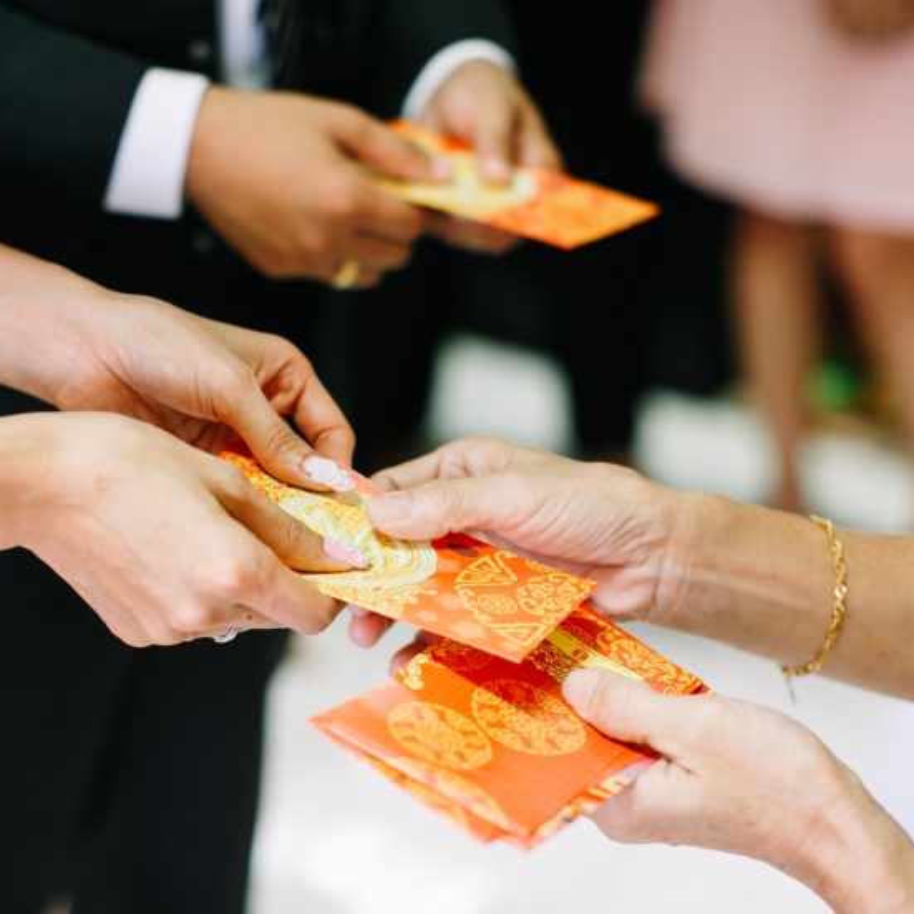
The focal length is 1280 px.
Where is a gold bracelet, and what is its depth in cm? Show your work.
Position in the image: (831, 612)
Edges: (793, 699), (835, 526)
Size in pixels = √((835 - 793)² + (699 - 526)²) = 178 px
Physical size ≈ 7.6 cm
Distance from the camera = focal length × physical size / size in pixels = 1280 × 7.6 / 178 = 54.7 cm
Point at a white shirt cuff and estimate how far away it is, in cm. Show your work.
Position in the image: (156, 145)
Edges: (135, 214), (179, 70)
Size in pixels = √((179 - 135)² + (214 - 70)²) = 151 px
Physical size ≈ 6.7 cm
Distance from the camera = focal length × physical size / size in pixels = 1280 × 6.7 / 151 = 56.8 cm
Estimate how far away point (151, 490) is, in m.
0.432
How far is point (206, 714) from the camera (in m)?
0.692
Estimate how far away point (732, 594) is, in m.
0.540
